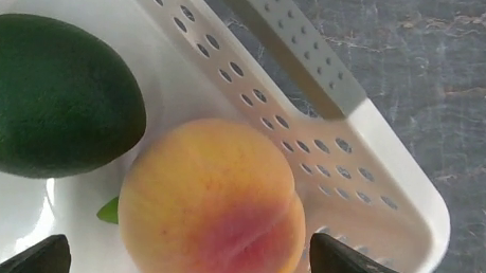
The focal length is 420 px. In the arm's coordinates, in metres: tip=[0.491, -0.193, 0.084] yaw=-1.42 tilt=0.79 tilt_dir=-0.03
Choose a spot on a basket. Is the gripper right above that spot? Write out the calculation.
Basket: pixel (293, 32)
Where the gripper would land: (187, 243)
Gap right in the image ≈ 0.030 m
Gap up in the image ≈ 0.069 m
Image right, in the arm's axes = (cos(yaw), sin(yaw)) = (cos(-1.42), sin(-1.42)) = (0.150, -0.989)
Image up, in the arm's axes = (-sin(yaw), cos(yaw)) = (0.989, 0.150)
Move = gap right · image right + gap up · image up = 0.030 · (0.150, -0.989) + 0.069 · (0.989, 0.150) = (0.073, -0.019) m
Target = tip + move = (0.491, -0.193) + (0.073, -0.019) = (0.564, -0.212) m
Distance to move = √(0.073² + (-0.019)²) = 0.075 m
Lined up (within 0.02 m)? 0.075 ≥ 0.02, so no
